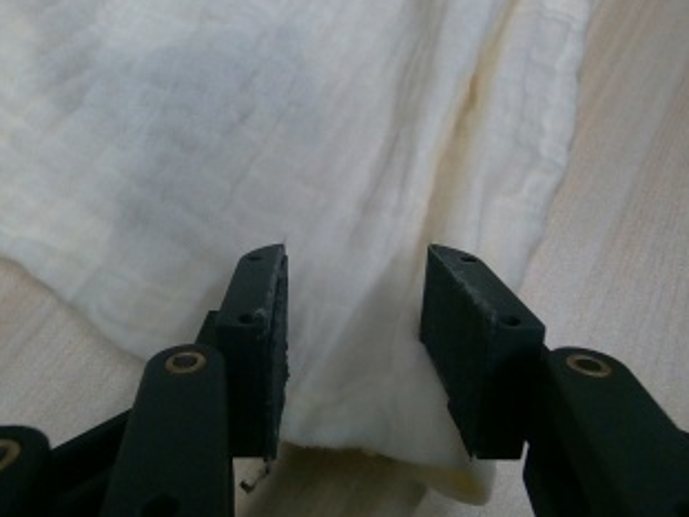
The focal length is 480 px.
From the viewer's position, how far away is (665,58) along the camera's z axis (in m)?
0.156

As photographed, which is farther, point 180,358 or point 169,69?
point 169,69

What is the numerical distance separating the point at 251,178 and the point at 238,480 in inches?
2.81

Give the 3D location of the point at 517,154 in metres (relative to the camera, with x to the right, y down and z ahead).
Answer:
(0.048, -0.029, 0.136)

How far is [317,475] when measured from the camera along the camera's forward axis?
10.0cm

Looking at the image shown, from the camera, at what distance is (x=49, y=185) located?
11.6 cm

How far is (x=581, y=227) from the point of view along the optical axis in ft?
0.427

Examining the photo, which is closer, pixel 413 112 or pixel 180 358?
pixel 180 358

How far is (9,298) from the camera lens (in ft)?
0.346

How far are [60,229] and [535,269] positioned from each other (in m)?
0.118

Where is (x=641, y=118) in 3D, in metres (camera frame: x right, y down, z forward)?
(0.087, -0.041, 0.146)

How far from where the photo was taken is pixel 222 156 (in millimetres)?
125

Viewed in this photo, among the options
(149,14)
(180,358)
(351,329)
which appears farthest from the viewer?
(149,14)

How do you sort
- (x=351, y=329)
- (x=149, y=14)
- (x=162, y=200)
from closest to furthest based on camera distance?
1. (x=351, y=329)
2. (x=162, y=200)
3. (x=149, y=14)

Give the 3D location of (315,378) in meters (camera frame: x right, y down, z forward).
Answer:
(-0.006, 0.023, 0.092)

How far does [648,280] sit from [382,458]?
0.086m

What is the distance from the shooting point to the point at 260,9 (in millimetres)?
144

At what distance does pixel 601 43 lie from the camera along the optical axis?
0.508 feet

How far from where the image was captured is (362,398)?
0.091 m

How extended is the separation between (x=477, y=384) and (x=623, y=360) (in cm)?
6.3

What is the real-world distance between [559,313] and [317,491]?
0.233 ft

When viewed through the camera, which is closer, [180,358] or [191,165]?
[180,358]

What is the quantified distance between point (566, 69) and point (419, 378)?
111 millimetres
